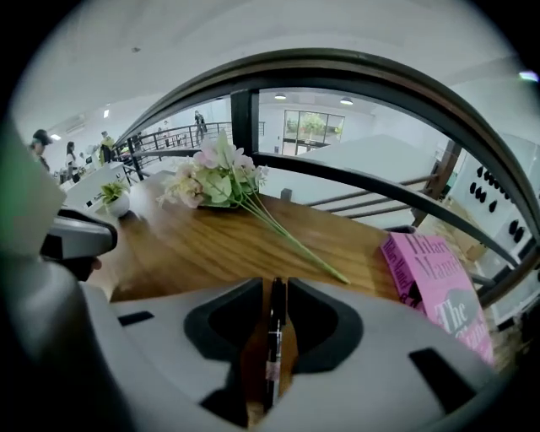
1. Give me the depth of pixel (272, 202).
About 0.237 m.
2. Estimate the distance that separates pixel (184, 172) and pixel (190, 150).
About 0.316 m.
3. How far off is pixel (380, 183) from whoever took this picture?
About 0.219 m.
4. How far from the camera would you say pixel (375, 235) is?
About 0.178 m.
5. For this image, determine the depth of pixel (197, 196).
About 0.194 m.
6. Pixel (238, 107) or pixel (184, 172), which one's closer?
Pixel (184, 172).
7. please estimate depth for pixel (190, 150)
About 0.391 m.
